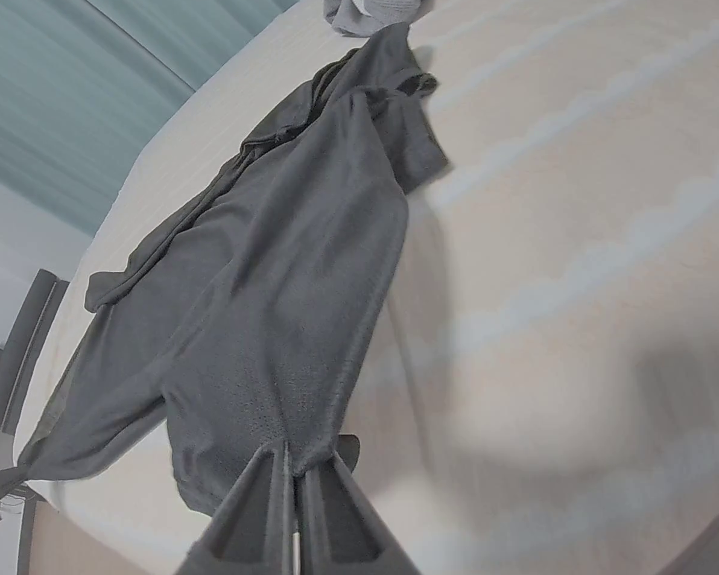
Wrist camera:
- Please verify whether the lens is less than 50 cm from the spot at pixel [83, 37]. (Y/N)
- N.
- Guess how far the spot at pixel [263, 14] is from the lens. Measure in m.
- 1.061 m.
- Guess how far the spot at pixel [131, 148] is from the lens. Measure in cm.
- 142.7 cm.
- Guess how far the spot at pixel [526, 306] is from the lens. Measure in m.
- 0.116 m.
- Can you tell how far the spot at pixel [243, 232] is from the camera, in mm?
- 237 mm.
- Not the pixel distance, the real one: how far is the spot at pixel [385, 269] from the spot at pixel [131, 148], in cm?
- 202.9 cm.
